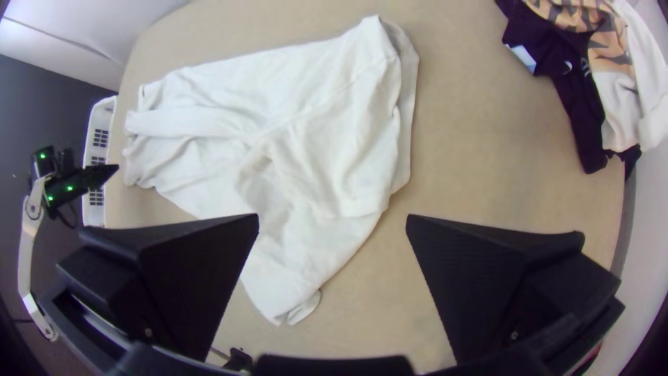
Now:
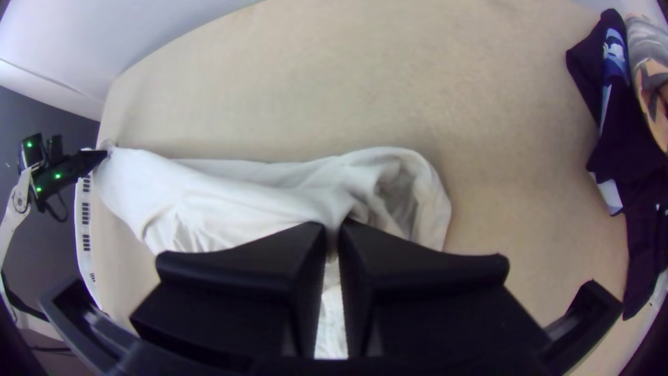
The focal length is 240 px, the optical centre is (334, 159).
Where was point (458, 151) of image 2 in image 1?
[420, 33]
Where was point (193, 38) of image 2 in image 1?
out of view
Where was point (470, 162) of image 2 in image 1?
[428, 38]
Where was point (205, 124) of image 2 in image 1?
[258, 33]
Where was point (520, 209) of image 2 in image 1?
[462, 63]
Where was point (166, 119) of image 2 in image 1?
[218, 38]
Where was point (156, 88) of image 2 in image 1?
[204, 22]
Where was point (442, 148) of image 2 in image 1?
[412, 32]
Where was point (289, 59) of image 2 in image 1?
out of view
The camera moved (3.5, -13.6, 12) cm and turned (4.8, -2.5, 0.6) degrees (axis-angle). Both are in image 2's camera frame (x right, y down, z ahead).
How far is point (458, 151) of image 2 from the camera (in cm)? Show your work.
Match in image 1: (420, 33)
Lens distortion: too large to triangulate
Depth by eye ≈ 15.3 cm
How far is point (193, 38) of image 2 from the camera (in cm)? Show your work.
Match in image 1: out of view, so can't triangulate
Depth by eye ≈ 29.2 cm
